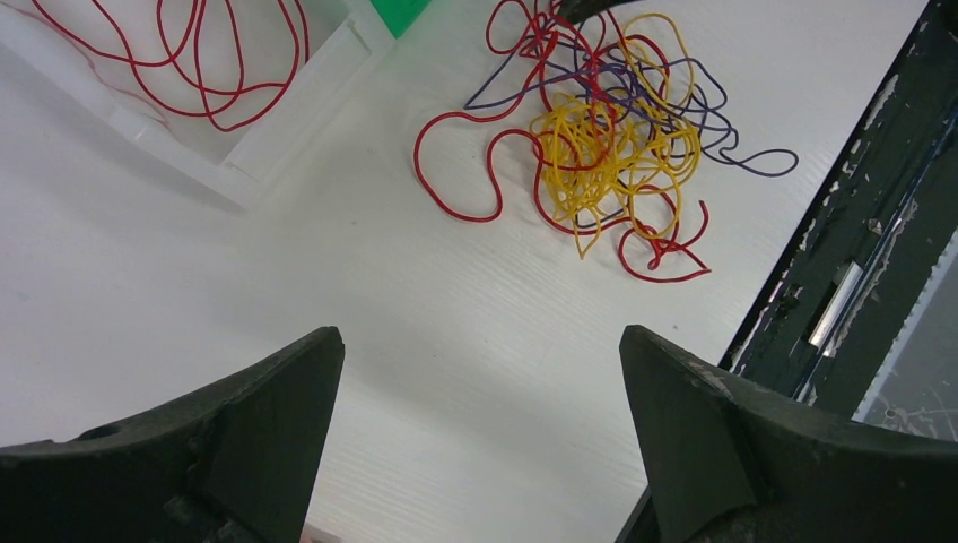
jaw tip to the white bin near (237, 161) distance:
7 inches
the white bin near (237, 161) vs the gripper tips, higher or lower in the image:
higher
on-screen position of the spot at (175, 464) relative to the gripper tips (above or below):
below
